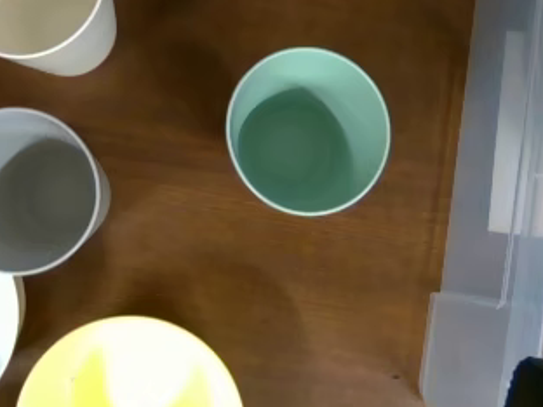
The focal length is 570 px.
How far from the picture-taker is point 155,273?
13.34 inches

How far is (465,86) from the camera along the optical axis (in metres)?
0.356

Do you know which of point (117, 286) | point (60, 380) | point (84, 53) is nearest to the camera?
point (84, 53)

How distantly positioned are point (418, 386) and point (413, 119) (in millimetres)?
164

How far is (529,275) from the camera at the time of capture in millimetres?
222

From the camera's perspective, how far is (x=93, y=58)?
1.033ft

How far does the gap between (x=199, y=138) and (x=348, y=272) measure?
0.401 feet

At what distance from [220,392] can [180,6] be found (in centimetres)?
23.1

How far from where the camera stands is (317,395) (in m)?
0.346

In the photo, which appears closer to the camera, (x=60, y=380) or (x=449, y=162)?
(x=60, y=380)

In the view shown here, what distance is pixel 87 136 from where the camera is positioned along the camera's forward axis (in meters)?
0.336

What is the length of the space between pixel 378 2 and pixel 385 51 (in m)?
0.031

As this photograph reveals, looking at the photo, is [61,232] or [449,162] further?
[449,162]

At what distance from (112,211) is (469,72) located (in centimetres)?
23.6

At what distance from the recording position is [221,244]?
1.123 ft

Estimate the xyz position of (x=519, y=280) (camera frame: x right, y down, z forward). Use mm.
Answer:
(96, 30, 224)

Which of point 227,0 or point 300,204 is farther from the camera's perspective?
point 227,0

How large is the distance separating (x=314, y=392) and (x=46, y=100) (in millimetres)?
240

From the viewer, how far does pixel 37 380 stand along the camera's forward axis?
29.7 centimetres

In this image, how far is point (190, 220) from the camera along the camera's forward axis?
341 millimetres

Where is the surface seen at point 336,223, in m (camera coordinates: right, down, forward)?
(0.039, 0.012, 0.348)

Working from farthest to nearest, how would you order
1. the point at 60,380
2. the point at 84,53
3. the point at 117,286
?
the point at 117,286, the point at 60,380, the point at 84,53

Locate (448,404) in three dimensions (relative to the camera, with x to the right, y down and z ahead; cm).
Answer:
(9.8, 11.2, 32.1)
